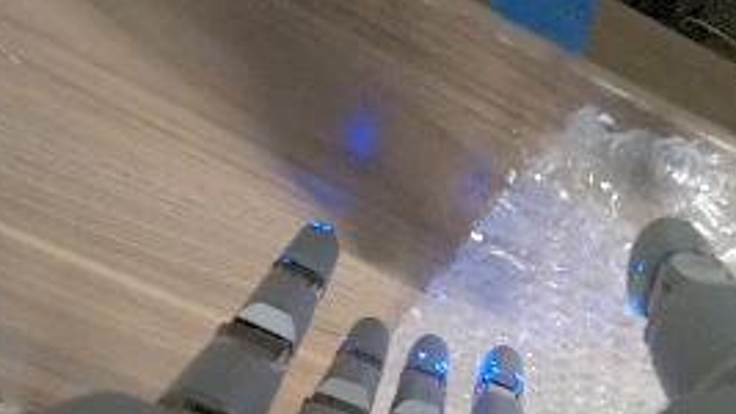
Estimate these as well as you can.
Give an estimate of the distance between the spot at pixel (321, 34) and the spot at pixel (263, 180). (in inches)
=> Looks like 2.6 inches.
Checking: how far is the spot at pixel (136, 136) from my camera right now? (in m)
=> It's roughly 0.226 meters from the lens.
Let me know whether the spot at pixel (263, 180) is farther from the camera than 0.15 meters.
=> Yes
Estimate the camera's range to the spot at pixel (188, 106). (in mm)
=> I'd say 202 millimeters.
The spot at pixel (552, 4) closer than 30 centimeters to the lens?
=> Yes
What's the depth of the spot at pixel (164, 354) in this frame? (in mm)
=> 406 millimeters from the camera.
